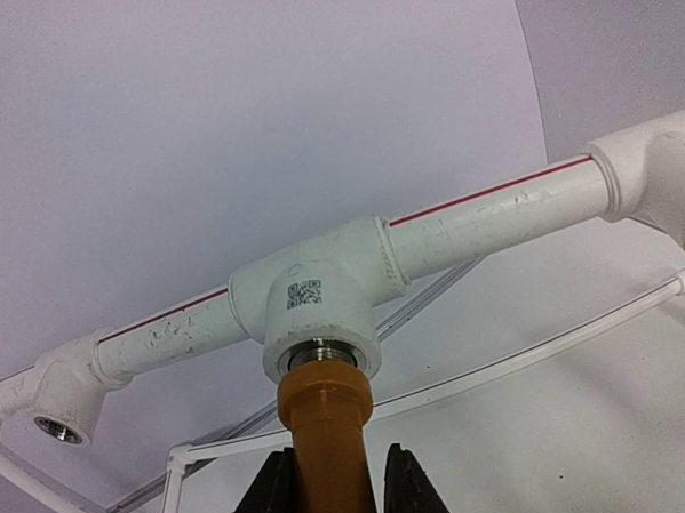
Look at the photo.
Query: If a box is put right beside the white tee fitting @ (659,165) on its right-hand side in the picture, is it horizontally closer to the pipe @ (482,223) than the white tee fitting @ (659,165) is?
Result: no
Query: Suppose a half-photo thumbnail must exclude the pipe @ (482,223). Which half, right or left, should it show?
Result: left
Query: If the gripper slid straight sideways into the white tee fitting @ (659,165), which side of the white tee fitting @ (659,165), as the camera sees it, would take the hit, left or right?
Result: left
